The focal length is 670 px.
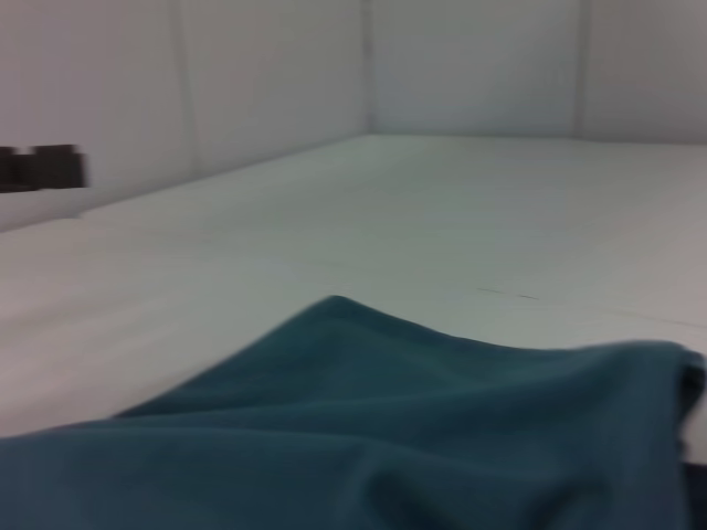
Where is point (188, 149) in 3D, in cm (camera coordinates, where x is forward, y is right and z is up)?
(97.1, -24.9, 17.0)

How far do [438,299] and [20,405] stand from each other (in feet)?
0.887

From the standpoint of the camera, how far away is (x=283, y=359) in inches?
15.82

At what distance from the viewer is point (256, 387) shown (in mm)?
370

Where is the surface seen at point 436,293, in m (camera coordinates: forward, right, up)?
(0.489, 0.056, -0.019)

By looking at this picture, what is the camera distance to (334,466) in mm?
294

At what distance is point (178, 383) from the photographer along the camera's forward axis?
0.387m

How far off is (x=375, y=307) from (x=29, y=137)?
54.5cm

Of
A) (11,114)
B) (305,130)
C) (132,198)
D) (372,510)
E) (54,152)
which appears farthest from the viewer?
(305,130)

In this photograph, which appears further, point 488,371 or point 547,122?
point 547,122

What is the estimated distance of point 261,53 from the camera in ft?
3.407

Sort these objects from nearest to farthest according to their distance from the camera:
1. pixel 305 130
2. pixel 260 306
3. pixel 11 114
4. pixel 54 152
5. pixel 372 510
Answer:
pixel 372 510 → pixel 54 152 → pixel 260 306 → pixel 11 114 → pixel 305 130

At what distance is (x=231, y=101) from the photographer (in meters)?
1.014

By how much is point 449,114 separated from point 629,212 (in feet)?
1.823

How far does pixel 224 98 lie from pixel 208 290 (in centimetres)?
53.7

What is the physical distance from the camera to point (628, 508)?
249mm

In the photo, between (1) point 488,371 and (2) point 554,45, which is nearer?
(1) point 488,371

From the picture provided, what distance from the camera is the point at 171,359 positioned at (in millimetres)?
420

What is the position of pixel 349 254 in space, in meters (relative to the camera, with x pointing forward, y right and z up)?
(0.603, -0.010, 0.011)

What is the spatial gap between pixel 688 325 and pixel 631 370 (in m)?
0.076

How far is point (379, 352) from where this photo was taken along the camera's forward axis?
399 millimetres

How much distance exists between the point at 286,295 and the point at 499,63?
2.291ft

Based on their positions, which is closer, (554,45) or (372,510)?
(372,510)
